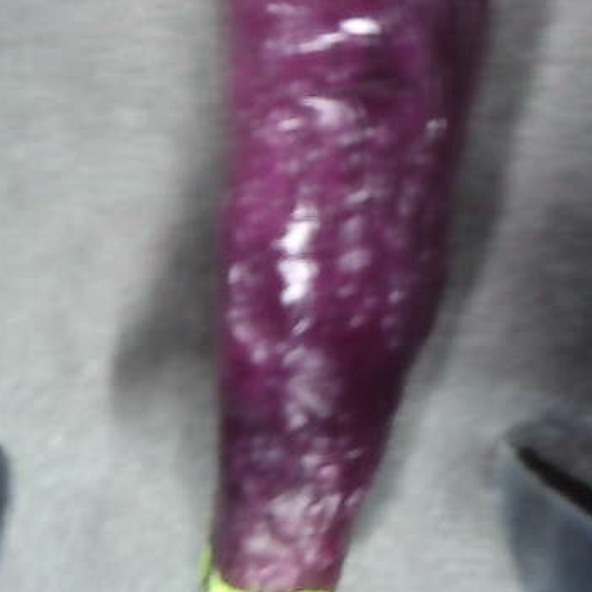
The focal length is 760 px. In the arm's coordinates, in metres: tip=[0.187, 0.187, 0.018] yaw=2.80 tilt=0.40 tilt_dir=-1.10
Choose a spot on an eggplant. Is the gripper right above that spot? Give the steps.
Eggplant: pixel (356, 10)
Going straight down, the gripper lands at: (262, 463)
Gap right in the image: about 0.020 m
Gap up in the image: about 0.066 m
Image right, in the arm's axes = (cos(yaw), sin(yaw)) = (cos(2.80), sin(2.80)) = (-0.942, 0.335)
Image up, in the arm's axes = (-sin(yaw), cos(yaw)) = (-0.335, -0.942)
Move = gap right * image right + gap up * image up = 0.020 * (-0.942, 0.335) + 0.066 * (-0.335, -0.942) = (-0.041, -0.055) m
Goal = tip + move = (0.187, 0.187) + (-0.041, -0.055) = (0.146, 0.132) m
Length of the move = sqrt((-0.041)^2 + (-0.055)^2) = 0.069 m
Lined up (within 0.02 m)? 0.069 >= 0.02, so no
